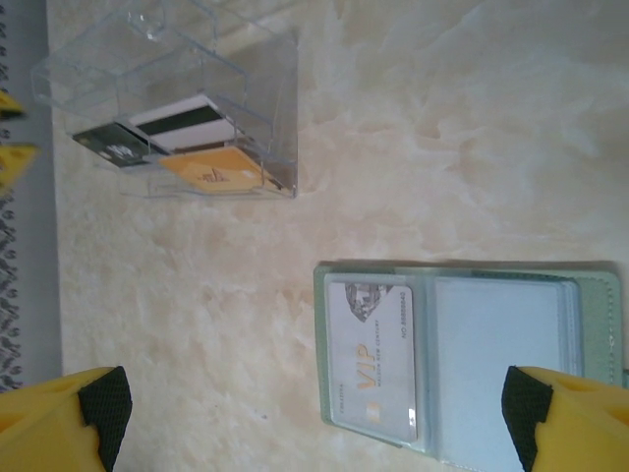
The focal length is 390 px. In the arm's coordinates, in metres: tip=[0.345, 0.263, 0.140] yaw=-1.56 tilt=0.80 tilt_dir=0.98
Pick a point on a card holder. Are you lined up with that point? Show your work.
Card holder: at (472, 354)
Spot straight below the gripper: (477, 306)
Offset right in the image ≈ -0.002 m
Offset up in the image ≈ -0.024 m
Image right, in the arm's axes = (cos(yaw), sin(yaw)) = (cos(-1.56), sin(-1.56)) = (0.011, -1.000)
Image up, in the arm's axes = (-sin(yaw), cos(yaw)) = (1.000, 0.011)
Move = offset right × image right + offset up × image up = -0.002 × (0.011, -1.000) + (-0.024) × (1.000, 0.011) = (-0.024, 0.002) m
Goal = tip + move = (0.345, 0.263) + (-0.024, 0.002) = (0.321, 0.265) m
Length of the move = √((-0.024)² + 0.002²) = 0.024 m
Lined up (within 0.02 m)? 0.024 ≥ 0.02, so no
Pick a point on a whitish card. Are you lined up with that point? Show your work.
Whitish card: at (373, 359)
Spot straight below the gripper: (477, 306)
Offset right in the image ≈ -0.056 m
Offset up in the image ≈ -0.037 m
Image right, in the arm's axes = (cos(yaw), sin(yaw)) = (cos(-1.56), sin(-1.56)) = (0.011, -1.000)
Image up, in the arm's axes = (-sin(yaw), cos(yaw)) = (1.000, 0.011)
Move = offset right × image right + offset up × image up = -0.056 × (0.011, -1.000) + (-0.037) × (1.000, 0.011) = (-0.038, 0.056) m
Goal = tip + move = (0.345, 0.263) + (-0.038, 0.056) = (0.307, 0.319) m
Length of the move = √((-0.038)² + 0.056²) = 0.068 m
Lined up (within 0.02 m)? 0.068 ≥ 0.02, so no
